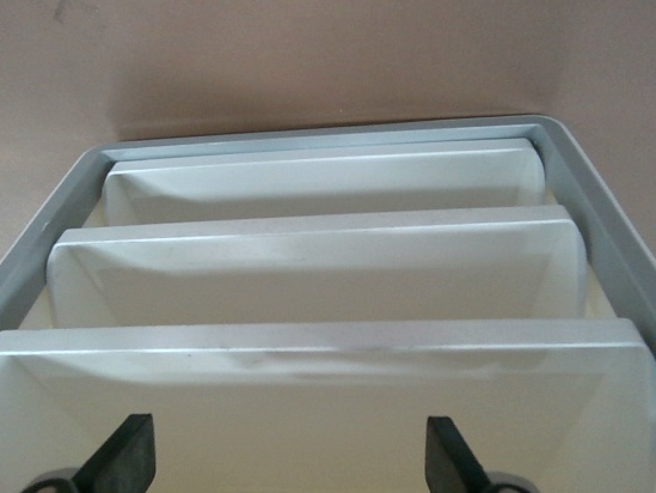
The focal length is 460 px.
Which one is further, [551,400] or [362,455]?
[362,455]

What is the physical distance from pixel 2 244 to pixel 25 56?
0.178 metres

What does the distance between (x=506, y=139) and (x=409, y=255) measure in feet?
0.322

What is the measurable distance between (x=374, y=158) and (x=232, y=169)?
0.279 ft

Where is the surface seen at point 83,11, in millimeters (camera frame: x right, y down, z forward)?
(-130, -125, 247)

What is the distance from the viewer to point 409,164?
0.272 m

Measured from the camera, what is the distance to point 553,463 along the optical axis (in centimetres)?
20.8

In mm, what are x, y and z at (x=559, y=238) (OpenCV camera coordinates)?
(106, -3, 214)

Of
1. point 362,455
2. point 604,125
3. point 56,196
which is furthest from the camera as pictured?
point 604,125

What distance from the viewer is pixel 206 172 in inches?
11.11

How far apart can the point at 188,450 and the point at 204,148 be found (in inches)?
6.74

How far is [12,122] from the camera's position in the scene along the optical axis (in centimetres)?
29.4

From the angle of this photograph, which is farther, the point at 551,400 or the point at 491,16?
the point at 491,16

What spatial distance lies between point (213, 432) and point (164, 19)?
0.213 metres

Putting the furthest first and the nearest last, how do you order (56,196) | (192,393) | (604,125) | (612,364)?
(604,125)
(56,196)
(192,393)
(612,364)

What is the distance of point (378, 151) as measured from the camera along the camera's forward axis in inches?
10.70

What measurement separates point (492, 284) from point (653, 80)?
0.470ft

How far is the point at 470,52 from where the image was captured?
0.252 metres

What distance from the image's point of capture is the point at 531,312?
246 millimetres

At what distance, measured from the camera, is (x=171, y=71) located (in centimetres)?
26.7

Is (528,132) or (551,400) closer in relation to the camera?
(551,400)

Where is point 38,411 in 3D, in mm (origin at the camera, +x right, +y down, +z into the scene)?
(-127, 72, 196)

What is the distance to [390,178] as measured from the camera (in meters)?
0.280
